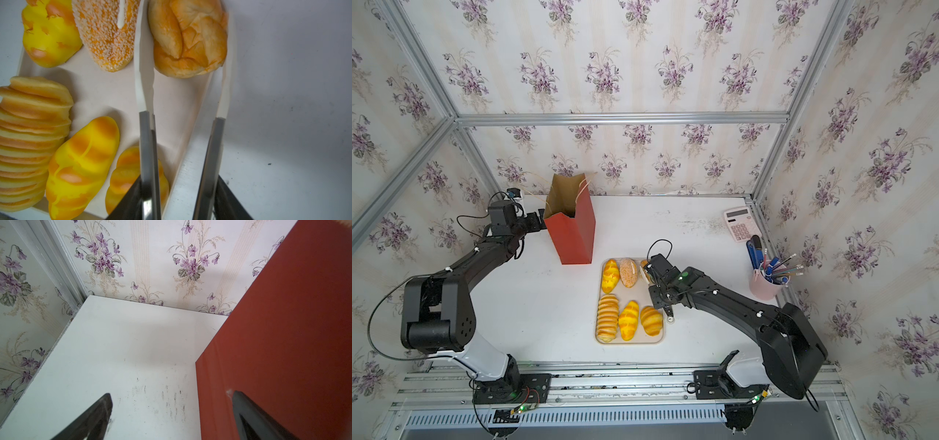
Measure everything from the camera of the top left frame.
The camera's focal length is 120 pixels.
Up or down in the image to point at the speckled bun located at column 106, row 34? up
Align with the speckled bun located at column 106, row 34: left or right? left
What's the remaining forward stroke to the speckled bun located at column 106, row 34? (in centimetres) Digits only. 7.0
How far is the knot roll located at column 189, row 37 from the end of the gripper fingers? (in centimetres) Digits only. 10.8
